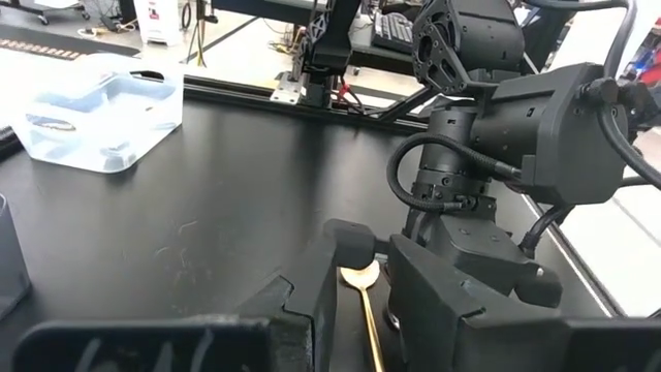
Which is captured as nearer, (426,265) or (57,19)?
(426,265)

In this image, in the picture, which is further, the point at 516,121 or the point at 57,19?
the point at 57,19

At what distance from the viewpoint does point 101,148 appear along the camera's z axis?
385 mm

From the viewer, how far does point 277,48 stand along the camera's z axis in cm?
366.4

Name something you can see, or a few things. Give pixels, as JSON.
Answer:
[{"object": "gold spoon", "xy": [362, 277]}]

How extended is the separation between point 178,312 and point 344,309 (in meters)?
0.142

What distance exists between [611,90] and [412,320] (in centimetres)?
17.4

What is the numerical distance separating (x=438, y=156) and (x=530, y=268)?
9.6cm

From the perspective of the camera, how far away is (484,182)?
242mm

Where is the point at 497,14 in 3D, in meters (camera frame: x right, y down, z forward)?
(0.120, -0.128, 0.244)

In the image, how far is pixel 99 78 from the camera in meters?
0.503

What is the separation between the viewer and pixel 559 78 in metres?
0.175

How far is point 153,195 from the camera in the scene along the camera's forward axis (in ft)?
1.270

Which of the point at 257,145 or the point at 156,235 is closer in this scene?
the point at 156,235

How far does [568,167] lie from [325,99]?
50.4cm

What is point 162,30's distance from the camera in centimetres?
319.3

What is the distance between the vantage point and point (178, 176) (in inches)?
16.64

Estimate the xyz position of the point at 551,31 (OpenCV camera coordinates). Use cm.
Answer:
(34.7, -25.2, 52.8)
